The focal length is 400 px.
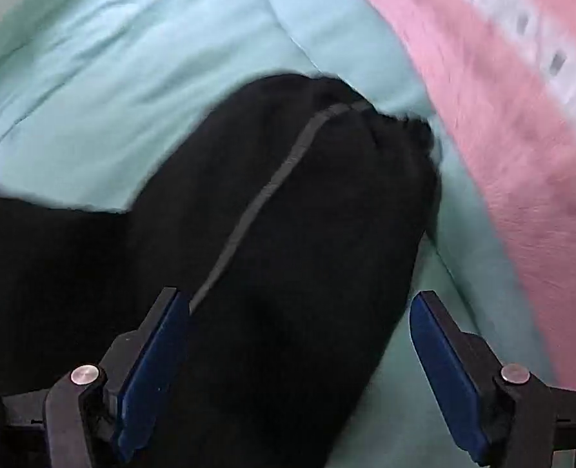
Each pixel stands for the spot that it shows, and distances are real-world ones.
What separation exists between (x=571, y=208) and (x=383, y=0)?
145mm

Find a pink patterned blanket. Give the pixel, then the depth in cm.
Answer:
(560,8), 8.4 cm

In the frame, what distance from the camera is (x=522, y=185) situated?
0.366 feet

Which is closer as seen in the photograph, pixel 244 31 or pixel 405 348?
pixel 405 348

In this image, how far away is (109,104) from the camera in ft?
0.89

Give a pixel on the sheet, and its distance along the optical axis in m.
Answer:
(148, 20), 0.312 m

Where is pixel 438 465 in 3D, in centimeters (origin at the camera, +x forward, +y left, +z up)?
(9.6, -4.3, -6.9)

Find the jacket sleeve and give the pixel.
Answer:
[275, 253]

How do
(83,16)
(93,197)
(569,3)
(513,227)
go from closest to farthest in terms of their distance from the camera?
(569,3), (513,227), (93,197), (83,16)

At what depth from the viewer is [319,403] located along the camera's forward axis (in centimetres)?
11.8

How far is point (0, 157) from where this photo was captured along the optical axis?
364 mm

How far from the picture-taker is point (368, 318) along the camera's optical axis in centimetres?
12.3

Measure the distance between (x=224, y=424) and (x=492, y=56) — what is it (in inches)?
6.21

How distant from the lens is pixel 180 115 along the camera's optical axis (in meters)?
0.22

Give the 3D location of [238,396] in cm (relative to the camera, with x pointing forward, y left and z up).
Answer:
(12.2, 1.6, -5.3)

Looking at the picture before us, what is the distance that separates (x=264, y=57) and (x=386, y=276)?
147mm

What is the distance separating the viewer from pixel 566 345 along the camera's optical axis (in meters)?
0.09

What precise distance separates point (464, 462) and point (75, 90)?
39.8 cm

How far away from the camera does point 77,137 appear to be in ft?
0.91

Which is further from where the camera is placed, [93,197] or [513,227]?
[93,197]
